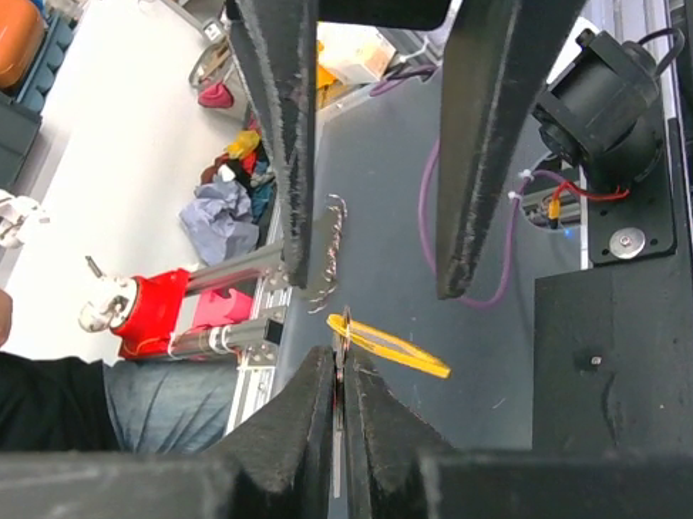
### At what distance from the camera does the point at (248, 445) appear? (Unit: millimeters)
about 79 millimeters

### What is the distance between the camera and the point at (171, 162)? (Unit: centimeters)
about 257.1 centimeters

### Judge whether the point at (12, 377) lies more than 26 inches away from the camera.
yep

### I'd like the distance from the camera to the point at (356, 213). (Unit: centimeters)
about 77.5 centimeters

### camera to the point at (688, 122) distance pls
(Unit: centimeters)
about 50.1 centimeters

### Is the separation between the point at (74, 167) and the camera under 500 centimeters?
yep

